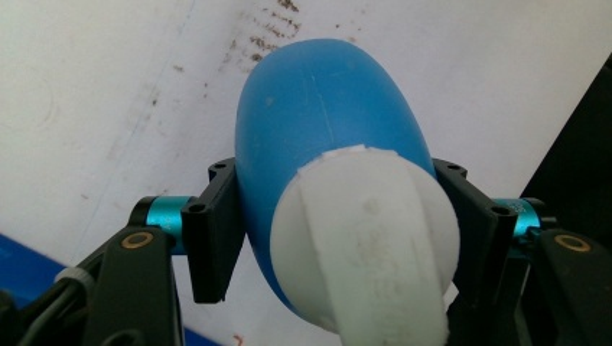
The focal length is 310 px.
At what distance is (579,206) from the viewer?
0.27m

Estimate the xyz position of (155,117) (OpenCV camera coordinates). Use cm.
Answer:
(-11.7, -4.3, 24.1)

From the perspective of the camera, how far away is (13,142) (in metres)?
0.24

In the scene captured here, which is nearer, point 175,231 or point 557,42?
point 175,231

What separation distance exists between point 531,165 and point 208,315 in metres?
0.30

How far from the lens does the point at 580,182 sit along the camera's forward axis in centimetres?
26.9

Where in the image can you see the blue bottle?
[325, 121]

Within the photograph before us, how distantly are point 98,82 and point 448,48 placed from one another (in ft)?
0.88

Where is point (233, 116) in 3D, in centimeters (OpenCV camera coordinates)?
(-5.7, -4.4, 24.2)

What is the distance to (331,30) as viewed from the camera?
236 mm

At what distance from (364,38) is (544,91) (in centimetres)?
15.1

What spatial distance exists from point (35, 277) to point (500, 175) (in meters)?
0.37

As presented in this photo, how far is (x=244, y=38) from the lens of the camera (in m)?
0.23

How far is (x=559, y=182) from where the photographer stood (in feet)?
0.87

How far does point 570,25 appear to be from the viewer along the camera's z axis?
24.1 centimetres

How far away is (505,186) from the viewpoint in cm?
25.7

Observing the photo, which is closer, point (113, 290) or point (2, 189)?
point (113, 290)
